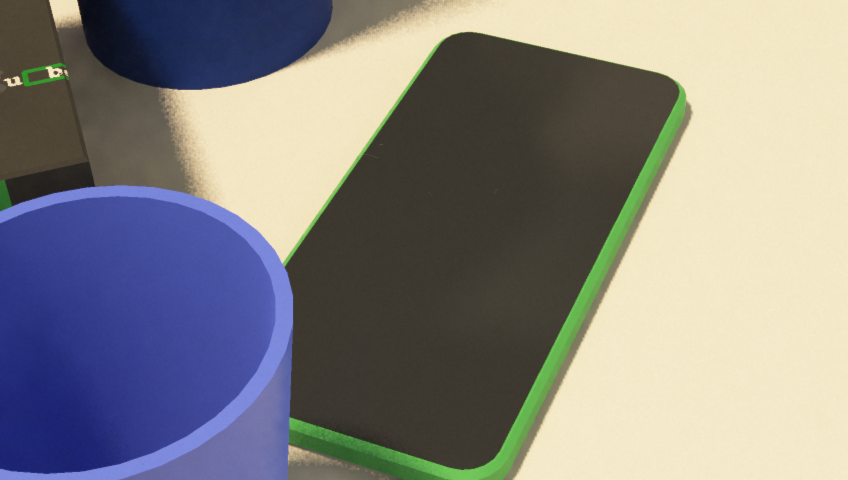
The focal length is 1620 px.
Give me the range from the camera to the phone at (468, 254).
Around 40.2cm
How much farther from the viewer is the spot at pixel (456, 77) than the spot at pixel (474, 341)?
Around 7.4cm
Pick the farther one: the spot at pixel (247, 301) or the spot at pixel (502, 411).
The spot at pixel (502, 411)
